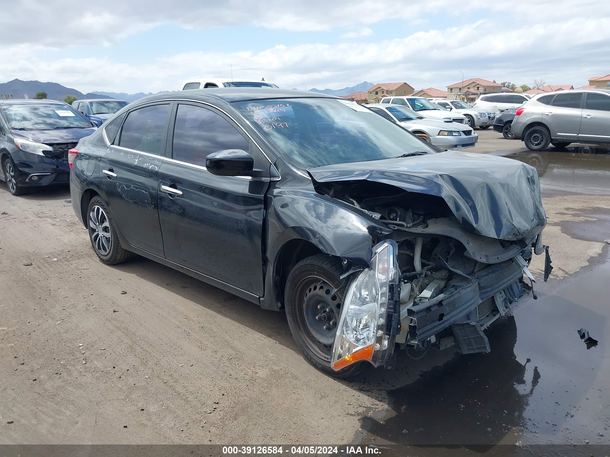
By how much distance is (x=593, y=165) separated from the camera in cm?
1215

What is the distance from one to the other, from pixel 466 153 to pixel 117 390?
332cm

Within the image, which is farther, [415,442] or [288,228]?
[288,228]

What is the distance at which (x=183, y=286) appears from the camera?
4973 mm

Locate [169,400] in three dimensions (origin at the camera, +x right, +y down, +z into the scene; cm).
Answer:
(-86, 109, 314)

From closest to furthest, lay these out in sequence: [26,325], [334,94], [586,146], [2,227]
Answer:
1. [26,325]
2. [334,94]
3. [2,227]
4. [586,146]

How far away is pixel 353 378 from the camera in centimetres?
332

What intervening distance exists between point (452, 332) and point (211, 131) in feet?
7.84

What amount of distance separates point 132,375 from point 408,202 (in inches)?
87.2

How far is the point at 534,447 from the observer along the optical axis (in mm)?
2664

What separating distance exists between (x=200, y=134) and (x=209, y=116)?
167mm

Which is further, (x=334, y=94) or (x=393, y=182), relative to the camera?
(x=334, y=94)

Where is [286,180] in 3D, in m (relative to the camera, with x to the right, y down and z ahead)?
(-0.13, -0.33, 3.46)

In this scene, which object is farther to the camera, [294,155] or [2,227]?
[2,227]

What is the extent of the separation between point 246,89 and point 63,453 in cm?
323

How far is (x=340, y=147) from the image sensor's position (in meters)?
3.92

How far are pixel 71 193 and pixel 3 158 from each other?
17.3 feet

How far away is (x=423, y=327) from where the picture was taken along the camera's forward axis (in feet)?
9.39

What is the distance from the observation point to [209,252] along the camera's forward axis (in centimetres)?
396

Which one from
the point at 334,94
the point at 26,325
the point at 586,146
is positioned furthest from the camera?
the point at 586,146

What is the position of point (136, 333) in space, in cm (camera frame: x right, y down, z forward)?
(-136, 85, 402)

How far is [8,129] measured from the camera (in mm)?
9727

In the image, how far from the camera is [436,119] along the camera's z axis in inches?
642
